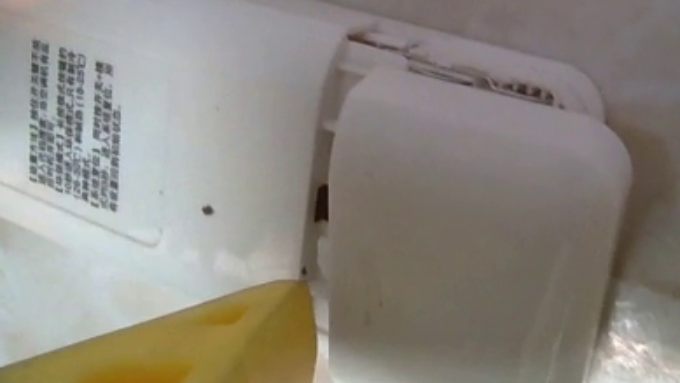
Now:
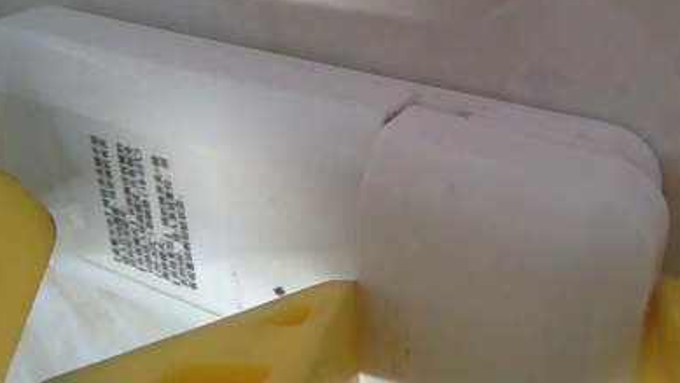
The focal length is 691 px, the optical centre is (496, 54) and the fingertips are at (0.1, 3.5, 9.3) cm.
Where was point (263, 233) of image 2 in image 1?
[201, 146]
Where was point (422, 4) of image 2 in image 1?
out of view
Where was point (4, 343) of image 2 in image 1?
out of view
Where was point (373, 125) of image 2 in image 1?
[333, 38]
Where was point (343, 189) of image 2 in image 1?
[295, 98]
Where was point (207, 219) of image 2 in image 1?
[142, 131]
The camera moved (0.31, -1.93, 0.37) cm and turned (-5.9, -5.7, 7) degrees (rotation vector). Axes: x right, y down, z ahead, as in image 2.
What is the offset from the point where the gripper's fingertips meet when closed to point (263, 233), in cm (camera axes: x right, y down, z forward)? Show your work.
Same point in image 1: (201, 146)
Lens distortion: small
With the camera's turn undone = (201, 146) rotated by (5.9, 5.7, -7) degrees = (290, 102)
Disparity in y = 102 - 233 = -131 px
Pixels from centre = 102 - 54 = 48 px
Depth = (focal length · move down - pixels from centre · move ahead) / disparity = (691 · (-1.93) - 48 · 0.37) / (-131) = (-1333.63 - 17.76) / (-131) = -1351.39 / (-131) = 10.3 cm
Right of the camera = (x - centre x) · depth / focal length = (263 - 496) · 10.3 / 691 = -3.5 cm
Down from the camera = (y - centre y) · depth / focal length = (233 - 54) · 10.3 / 691 = 2.7 cm
Offset = (right, down, depth) - fingertips = (-3.5, 2.7, 10.3) - (0.1, 3.5, 9.3) = (-3.6, -0.8, 1.0) cm
Between the fingers? maybe
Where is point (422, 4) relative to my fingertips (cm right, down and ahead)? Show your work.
Same point in image 1: out of view, so can't triangulate
Depth ≈ 10.2 cm
Right of the camera = (x - centre x) · depth / focal length = (422 - 496) · 10.2 / 691 = -1.1 cm
Down from the camera = (y - centre y) · depth / focal length = (4 - 54) · 10.2 / 691 = -0.7 cm
Offset = (right, down, depth) - fingertips = (-1.1, -0.7, 10.2) - (0.1, 3.5, 9.3) = (-1.2, -4.2, 0.9) cm
Between the fingers? no
